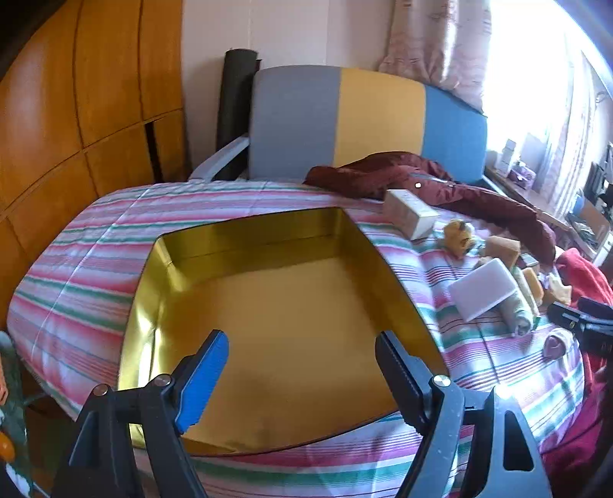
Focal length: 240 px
The headboard at (x=368, y=115) appears at a camera distance of 31.3 inches.
The depth of the spot at pixel (x=410, y=334) is 8.1 inches.
The distance separating the headboard at (x=368, y=115) and the spot at pixel (x=264, y=183) is roughly 24.9 inches.
